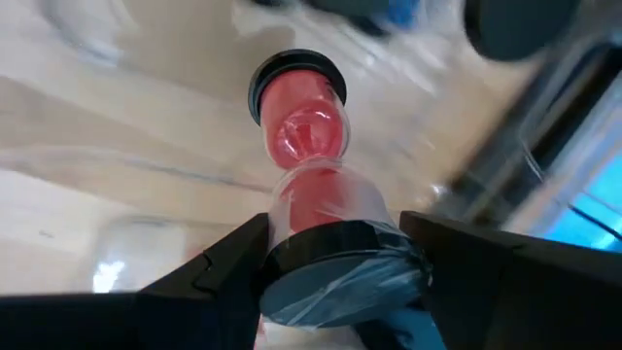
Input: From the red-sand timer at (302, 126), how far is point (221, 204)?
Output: approx. 0.119 meters
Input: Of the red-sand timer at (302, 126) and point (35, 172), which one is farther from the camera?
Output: point (35, 172)
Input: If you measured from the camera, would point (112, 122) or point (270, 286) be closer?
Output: point (270, 286)
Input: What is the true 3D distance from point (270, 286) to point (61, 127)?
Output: approx. 0.165 meters
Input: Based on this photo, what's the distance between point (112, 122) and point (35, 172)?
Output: approx. 0.051 meters
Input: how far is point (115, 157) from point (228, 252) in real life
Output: approx. 0.147 meters
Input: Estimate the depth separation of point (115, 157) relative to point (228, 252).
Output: approx. 0.109 meters
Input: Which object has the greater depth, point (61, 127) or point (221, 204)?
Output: point (221, 204)
